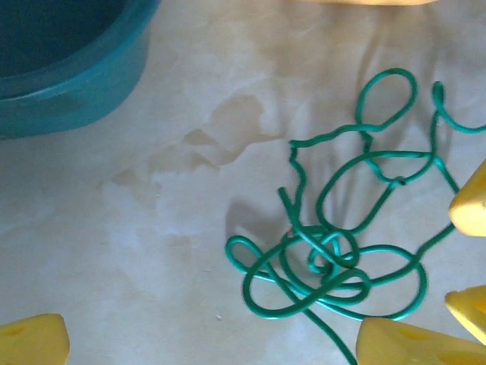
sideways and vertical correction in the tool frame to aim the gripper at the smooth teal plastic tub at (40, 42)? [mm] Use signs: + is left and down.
(+75, -73)
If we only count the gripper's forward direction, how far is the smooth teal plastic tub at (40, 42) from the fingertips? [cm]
9.2
